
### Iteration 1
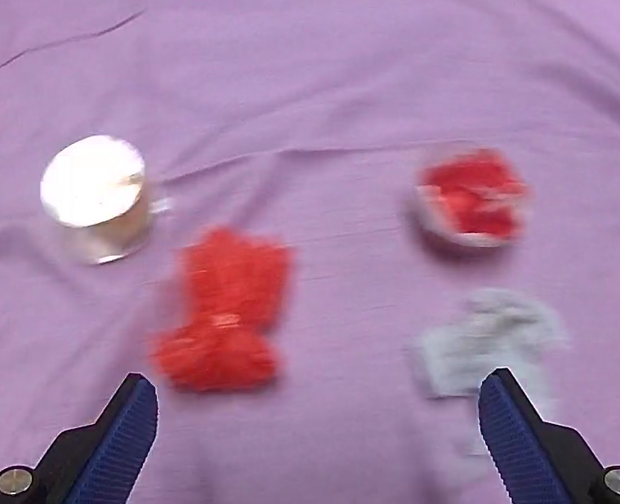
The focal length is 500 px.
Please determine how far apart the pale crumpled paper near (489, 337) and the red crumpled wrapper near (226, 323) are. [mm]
107 mm
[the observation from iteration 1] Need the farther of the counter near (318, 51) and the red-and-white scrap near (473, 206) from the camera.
the counter

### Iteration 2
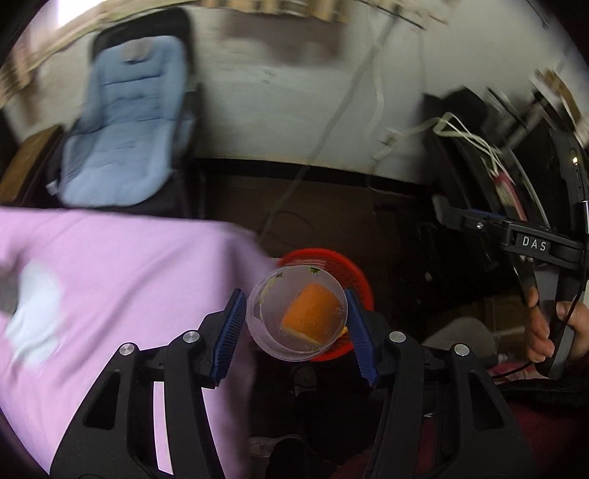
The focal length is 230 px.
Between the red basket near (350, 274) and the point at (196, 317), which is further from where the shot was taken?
the red basket near (350, 274)
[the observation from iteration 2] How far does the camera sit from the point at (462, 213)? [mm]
150 mm
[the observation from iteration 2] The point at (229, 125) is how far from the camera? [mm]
890 mm
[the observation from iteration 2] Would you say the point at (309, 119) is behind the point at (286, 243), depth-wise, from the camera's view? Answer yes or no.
no
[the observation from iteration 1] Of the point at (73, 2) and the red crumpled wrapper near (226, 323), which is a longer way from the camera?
the point at (73, 2)
